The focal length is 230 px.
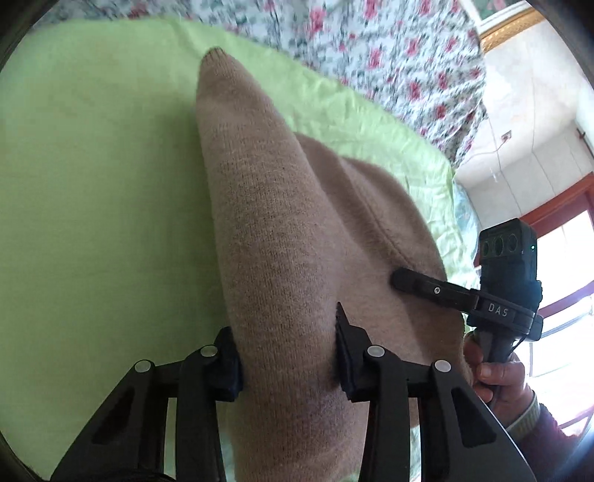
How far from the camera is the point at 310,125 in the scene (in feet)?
0.900

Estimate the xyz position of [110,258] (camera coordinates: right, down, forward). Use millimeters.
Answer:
(-121, 7, 116)

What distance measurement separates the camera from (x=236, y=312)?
0.290 ft

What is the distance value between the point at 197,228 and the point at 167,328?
0.252 ft

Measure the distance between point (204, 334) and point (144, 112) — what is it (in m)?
0.200

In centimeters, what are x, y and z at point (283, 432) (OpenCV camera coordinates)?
(-0.4, 7.5, 7.1)

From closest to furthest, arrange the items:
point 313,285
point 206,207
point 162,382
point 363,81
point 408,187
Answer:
point 162,382 < point 313,285 < point 206,207 < point 363,81 < point 408,187

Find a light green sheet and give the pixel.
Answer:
(93, 185)

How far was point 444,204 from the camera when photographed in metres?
0.510

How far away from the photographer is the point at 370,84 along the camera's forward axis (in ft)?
1.103

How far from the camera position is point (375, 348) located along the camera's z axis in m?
0.077

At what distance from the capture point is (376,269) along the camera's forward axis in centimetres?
18.6

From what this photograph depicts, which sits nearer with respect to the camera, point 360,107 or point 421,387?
point 421,387

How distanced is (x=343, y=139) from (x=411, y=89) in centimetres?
27.0

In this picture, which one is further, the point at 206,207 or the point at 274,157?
the point at 206,207

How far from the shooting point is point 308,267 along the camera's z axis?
9.4 centimetres

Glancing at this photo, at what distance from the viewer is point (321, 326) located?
0.088 meters

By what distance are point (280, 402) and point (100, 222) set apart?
15.5cm
